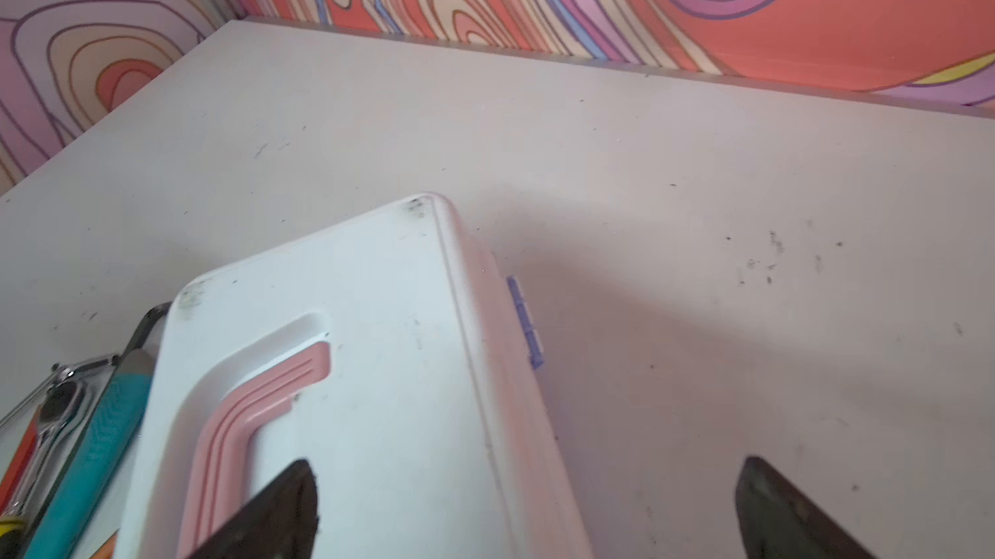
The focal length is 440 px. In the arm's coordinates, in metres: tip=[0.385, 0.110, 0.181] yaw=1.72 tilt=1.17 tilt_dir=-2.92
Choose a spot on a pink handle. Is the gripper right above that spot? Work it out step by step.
Pink handle: pixel (261, 400)
Going straight down, the gripper lands at: (542, 522)
Gap right in the image ~ -0.107 m
Gap up in the image ~ 0.041 m
Image right, in the arm's axes = (cos(yaw), sin(yaw)) = (cos(1.72), sin(1.72)) = (-0.149, 0.989)
Image up, in the arm's axes = (-sin(yaw), cos(yaw)) = (-0.989, -0.149)
Move = gap right * image right + gap up * image up = -0.107 * (-0.149, 0.989) + 0.041 * (-0.989, -0.149) = (-0.025, -0.112) m
Target = tip + move = (0.385, 0.110) + (-0.025, -0.112) = (0.360, -0.002) m
Length of the move = sqrt((-0.025)**2 + (-0.112)**2) = 0.115 m
Lined up (within 0.02 m)? 0.115 >= 0.02, so no
